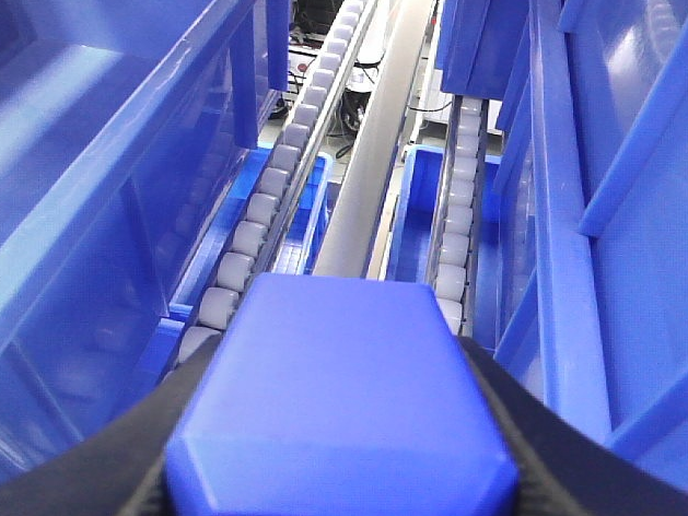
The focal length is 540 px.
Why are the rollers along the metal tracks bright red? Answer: They aren't red; they're whitish grey.
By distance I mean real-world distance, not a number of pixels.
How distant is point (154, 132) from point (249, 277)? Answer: Just about 18.4 centimetres.
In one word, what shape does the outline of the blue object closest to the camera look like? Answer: Hexagon
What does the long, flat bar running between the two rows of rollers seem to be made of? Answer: It seems to be made of metal.
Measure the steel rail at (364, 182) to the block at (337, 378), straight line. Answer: Roughly 40.4 centimetres in a straight line.
